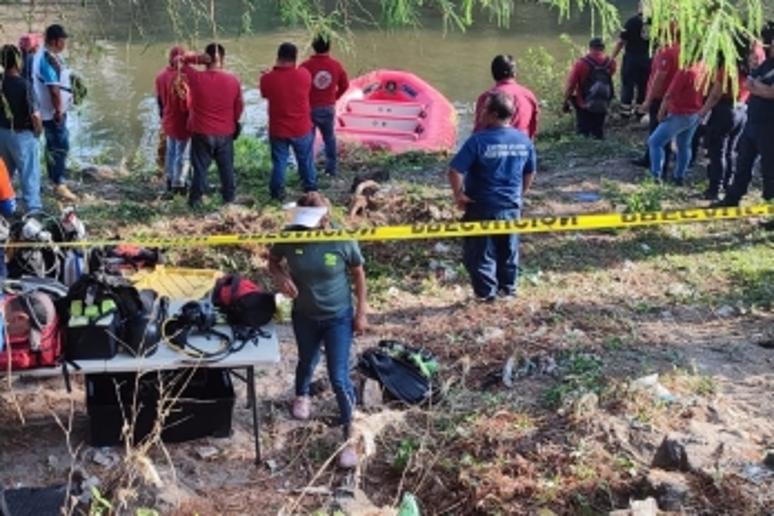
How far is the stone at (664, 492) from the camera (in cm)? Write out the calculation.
Endpoints: (646, 490), (690, 490)
Actual span ≈ 17.4 cm
Span in pixels = 690 - 646 = 44 px
Focal length ≈ 1000 px
Depth = focal length * actual span / span in pixels = 1000 * 17.4 / 44 = 395.5 cm
